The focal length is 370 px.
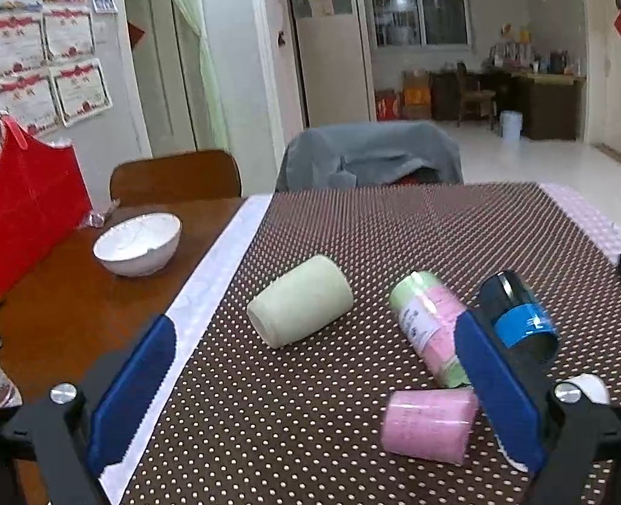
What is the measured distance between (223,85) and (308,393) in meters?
2.279

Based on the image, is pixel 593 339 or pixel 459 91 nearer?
pixel 593 339

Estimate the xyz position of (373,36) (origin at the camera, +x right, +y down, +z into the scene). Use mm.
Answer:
(851, -2853, 4320)

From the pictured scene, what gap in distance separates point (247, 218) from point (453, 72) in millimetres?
4398

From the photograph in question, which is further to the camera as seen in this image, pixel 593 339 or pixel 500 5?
pixel 500 5

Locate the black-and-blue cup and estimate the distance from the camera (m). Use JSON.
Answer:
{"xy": [517, 320], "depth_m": 0.322}

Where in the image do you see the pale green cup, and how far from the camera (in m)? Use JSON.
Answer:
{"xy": [301, 308], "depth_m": 0.403}

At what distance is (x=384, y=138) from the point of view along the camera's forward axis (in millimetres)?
998

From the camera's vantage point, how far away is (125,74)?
127.6cm

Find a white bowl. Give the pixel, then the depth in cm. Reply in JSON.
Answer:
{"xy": [136, 243], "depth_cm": 65.7}

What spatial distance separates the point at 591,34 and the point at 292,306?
4.223m

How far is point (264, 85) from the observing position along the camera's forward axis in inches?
87.44

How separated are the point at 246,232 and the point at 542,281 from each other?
1.675ft

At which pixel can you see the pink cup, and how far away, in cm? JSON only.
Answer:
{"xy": [428, 424], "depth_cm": 25.5}

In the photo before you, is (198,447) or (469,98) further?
(469,98)

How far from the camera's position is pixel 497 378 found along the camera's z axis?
0.086m

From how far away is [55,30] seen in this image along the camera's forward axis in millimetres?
842

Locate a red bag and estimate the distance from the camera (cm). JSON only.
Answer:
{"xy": [8, 208], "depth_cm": 59.0}

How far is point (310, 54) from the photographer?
346.4cm

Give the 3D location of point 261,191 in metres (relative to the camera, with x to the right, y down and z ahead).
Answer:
(-0.353, -0.436, 2.626)

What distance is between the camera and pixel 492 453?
26.4cm

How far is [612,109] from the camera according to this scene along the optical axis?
2.725 m
